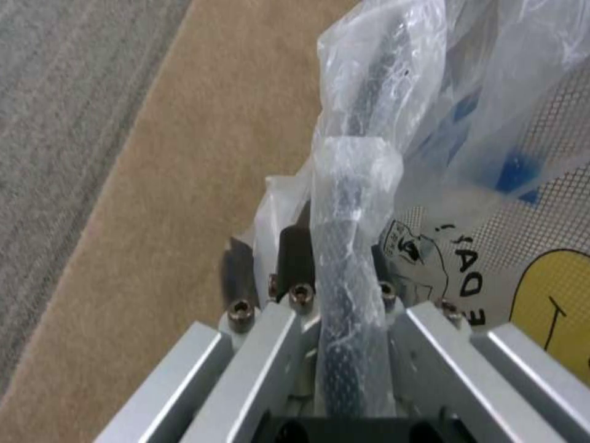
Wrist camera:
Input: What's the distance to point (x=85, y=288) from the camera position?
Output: The camera is 37.0 cm from point (x=85, y=288).
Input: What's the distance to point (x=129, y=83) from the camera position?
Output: It's about 48.8 cm away.
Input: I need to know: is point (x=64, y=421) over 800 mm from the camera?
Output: no
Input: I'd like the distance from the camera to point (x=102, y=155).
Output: Looks like 44.1 cm.
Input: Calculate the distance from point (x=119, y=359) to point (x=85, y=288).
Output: Best guess: 8.2 cm.
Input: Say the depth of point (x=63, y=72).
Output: Maybe 47.3 cm.
